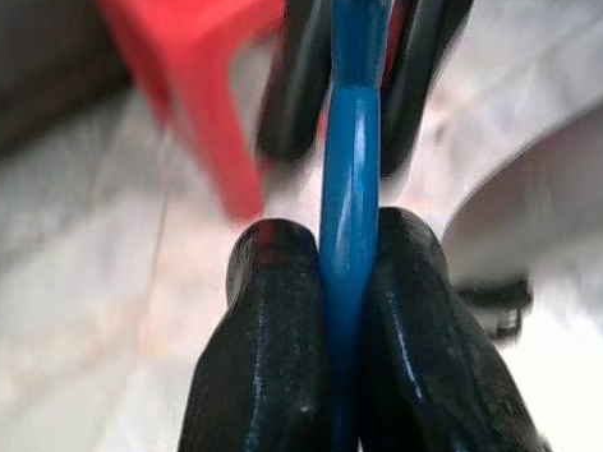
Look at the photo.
The range from the camera to the spot at (359, 313) is 3.0 inches.
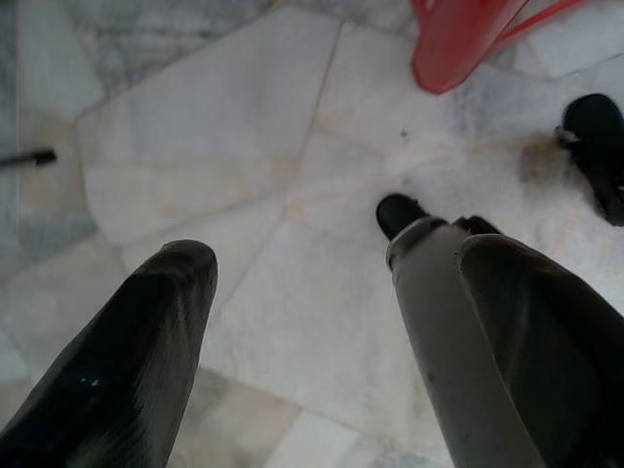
The range from the camera to the spot at (207, 96) is 24.8 inches.
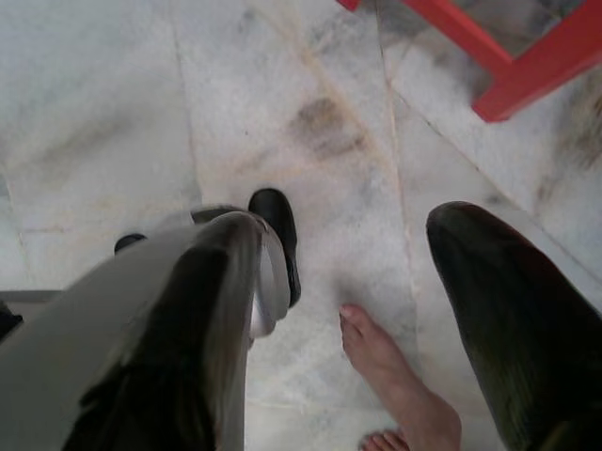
The range from the camera to the spot at (239, 322) is 3.7 inches.
